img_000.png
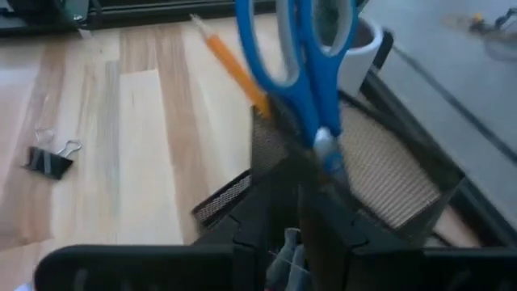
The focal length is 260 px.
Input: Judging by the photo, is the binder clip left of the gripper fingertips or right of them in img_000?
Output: left
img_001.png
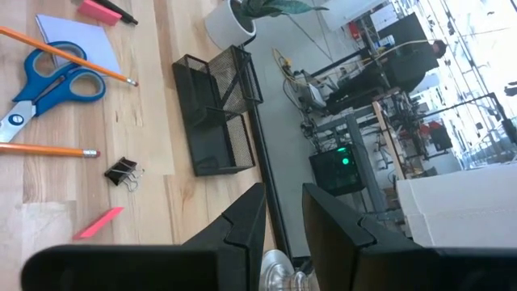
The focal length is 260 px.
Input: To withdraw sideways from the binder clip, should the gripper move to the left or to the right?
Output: right
